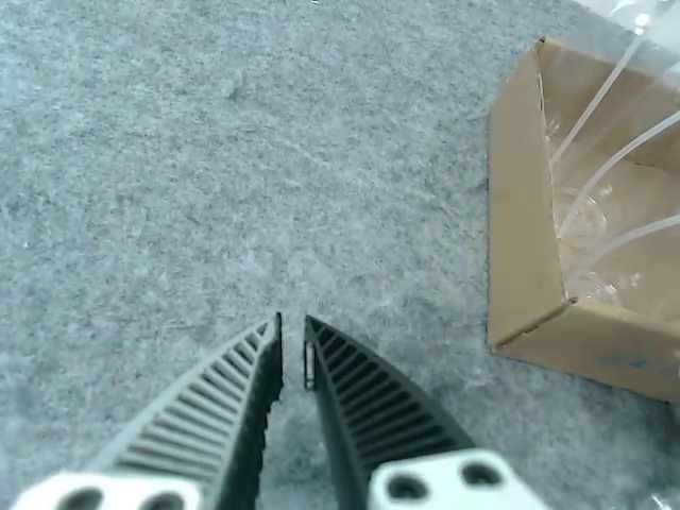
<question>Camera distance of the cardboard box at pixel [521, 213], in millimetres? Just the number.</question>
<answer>220</answer>
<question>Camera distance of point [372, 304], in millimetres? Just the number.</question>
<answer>211</answer>
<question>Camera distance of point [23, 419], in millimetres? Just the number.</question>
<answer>164</answer>
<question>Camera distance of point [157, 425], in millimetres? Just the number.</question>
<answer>98</answer>
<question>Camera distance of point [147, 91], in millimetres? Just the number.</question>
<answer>243</answer>
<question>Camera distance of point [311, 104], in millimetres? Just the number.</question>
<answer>265</answer>
